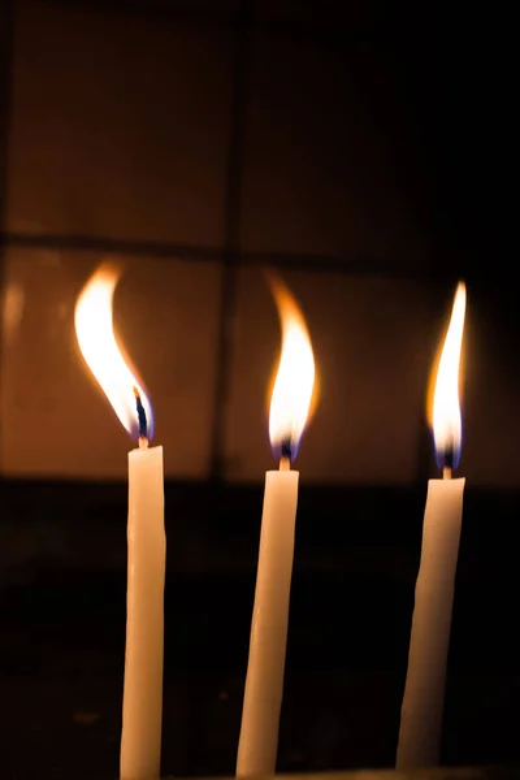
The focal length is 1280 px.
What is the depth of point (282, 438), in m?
0.294
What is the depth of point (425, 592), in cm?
29.4
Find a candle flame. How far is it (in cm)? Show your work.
Pixel: (449, 389)
Edge pixels: (443, 466), (460, 282)
Apparent size = √((460 − 443)² + (466 − 282)²) = 185 px
Physical size ≈ 4.4 cm
Depth = focal length × physical size / apparent size = 1280 × 4.4 / 185 = 30.4 cm
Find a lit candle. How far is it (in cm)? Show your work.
Pixel: (276, 547)
Edge pixels: (256, 774), (284, 286)
Apparent size = √((284 − 256)² + (774 − 286)²) = 489 px
Physical size ≈ 11.0 cm
Depth = focal length × physical size / apparent size = 1280 × 11.0 / 489 = 28.8 cm
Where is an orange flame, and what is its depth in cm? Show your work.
Pixel: (290, 376)
Edge pixels: (287, 289), (290, 458)
Apparent size = √((290 − 287)² + (458 − 289)²) = 169 px
Physical size ≈ 4.0 cm
Depth = focal length × physical size / apparent size = 1280 × 4.0 / 169 = 30.3 cm
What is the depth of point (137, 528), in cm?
28.0
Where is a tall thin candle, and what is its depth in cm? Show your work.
Pixel: (138, 531)
Edge pixels: (107, 265), (157, 776)
Apparent size = √((157 − 107)² + (776 − 265)²) = 513 px
Physical size ≈ 11.4 cm
Depth = focal length × physical size / apparent size = 1280 × 11.4 / 513 = 28.4 cm
